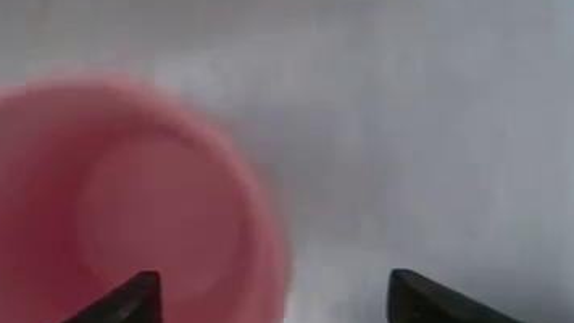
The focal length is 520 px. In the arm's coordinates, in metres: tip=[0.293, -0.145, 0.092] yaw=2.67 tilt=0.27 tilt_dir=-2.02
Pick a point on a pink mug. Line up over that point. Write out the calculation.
Pink mug: at (79, 254)
Where the gripper would land: (266, 236)
Offset right in the picture: about -0.071 m
Offset up in the picture: about -0.008 m
Picture right, in the arm's axes = (cos(yaw), sin(yaw)) = (cos(2.67), sin(2.67)) = (-0.891, 0.454)
Picture up, in the arm's axes = (-sin(yaw), cos(yaw)) = (-0.454, -0.891)
Move = offset right * picture right + offset up * picture up = -0.071 * (-0.891, 0.454) + (-0.008) * (-0.454, -0.891) = (0.067, -0.025) m
Goal = tip + move = (0.293, -0.145) + (0.067, -0.025) = (0.360, -0.170) m
Distance to move = sqrt(0.067^2 + (-0.025)^2) = 0.072 m
Lined up to begin with (within 0.02 m)? 0.072 >= 0.02, so no
